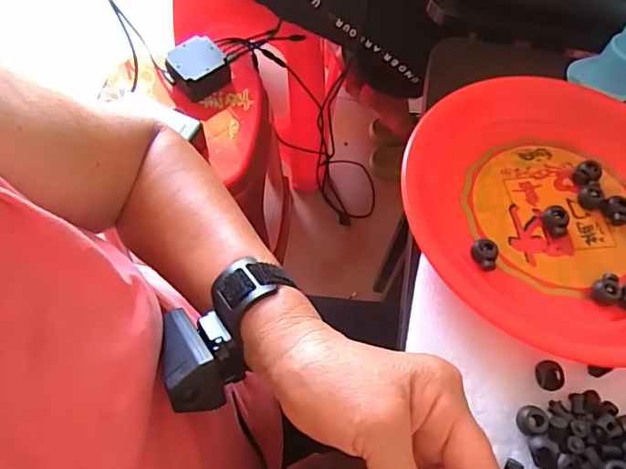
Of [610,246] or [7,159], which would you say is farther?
[610,246]

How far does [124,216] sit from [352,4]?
0.548 meters

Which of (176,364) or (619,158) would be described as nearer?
(176,364)

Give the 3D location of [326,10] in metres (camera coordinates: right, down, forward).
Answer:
(0.020, -0.335, 0.765)

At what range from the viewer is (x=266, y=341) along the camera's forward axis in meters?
0.278

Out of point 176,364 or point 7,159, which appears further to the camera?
point 176,364

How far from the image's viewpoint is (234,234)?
33.7 cm

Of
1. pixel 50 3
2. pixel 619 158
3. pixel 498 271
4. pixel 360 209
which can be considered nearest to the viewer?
pixel 498 271

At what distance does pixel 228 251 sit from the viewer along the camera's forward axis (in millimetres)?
323

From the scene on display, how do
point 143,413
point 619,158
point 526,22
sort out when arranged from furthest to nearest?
point 526,22 > point 619,158 > point 143,413

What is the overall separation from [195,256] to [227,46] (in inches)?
23.55

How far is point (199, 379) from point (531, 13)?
1.442 ft

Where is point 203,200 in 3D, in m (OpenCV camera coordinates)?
(-0.076, -0.024, 0.352)

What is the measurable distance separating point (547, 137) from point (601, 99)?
0.052 m

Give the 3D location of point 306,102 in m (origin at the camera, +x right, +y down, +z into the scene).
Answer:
(-0.014, -0.261, 1.013)

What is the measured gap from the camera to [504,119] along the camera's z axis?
0.414 meters

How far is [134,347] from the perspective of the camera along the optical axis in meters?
0.277

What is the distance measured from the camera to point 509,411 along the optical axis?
0.310 metres

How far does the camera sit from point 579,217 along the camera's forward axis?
375 millimetres

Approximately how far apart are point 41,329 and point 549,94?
39.8 cm

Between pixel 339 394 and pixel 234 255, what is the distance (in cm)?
11.9

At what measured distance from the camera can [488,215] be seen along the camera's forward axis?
372 millimetres

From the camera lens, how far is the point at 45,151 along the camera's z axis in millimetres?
276
